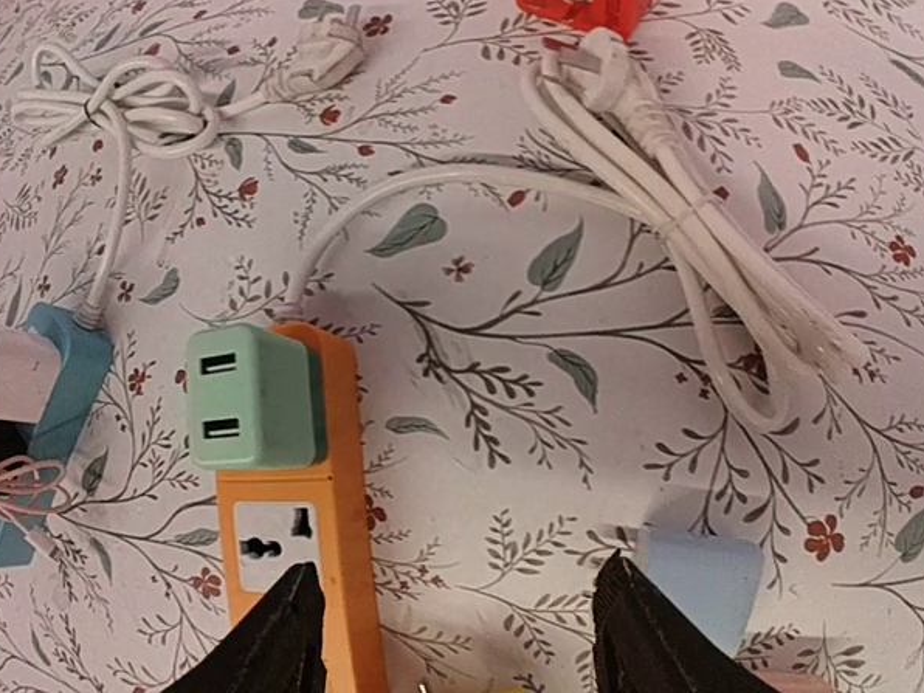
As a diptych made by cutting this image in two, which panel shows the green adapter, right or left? left
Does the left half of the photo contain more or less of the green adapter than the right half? more
